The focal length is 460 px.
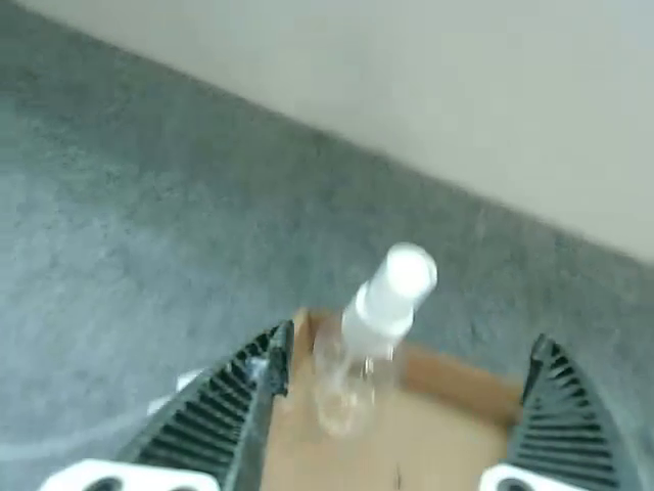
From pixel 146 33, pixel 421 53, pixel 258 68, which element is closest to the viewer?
pixel 421 53

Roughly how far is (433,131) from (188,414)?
308mm

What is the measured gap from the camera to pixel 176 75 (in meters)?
0.426

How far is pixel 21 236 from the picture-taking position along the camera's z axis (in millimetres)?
314

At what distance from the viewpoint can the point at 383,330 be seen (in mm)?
163

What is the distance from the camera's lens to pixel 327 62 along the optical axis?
35.5 centimetres

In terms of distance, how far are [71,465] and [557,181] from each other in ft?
1.154

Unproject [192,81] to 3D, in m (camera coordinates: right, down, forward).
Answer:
(-0.133, -0.150, 0.422)

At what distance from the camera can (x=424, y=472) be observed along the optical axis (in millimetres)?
250

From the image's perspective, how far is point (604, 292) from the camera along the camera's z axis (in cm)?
32.5

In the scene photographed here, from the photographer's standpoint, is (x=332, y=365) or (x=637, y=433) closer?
(x=332, y=365)

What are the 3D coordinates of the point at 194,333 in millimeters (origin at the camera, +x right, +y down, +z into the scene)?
(-89, 54, 284)

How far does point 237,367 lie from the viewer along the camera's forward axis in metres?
0.105

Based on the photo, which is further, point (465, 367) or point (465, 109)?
point (465, 109)

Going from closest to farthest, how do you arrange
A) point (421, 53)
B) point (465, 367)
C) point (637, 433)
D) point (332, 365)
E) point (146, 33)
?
point (332, 365)
point (465, 367)
point (637, 433)
point (421, 53)
point (146, 33)

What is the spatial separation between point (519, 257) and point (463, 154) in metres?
0.088

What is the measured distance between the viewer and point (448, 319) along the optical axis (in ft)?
0.995

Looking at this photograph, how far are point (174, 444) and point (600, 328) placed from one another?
0.997ft

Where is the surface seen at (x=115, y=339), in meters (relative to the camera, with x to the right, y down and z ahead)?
(-0.134, 0.056, 0.279)

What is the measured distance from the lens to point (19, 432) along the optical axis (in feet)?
0.806

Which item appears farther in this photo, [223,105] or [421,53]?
[223,105]

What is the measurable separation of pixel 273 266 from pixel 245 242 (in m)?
0.028

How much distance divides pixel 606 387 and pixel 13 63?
0.544 m
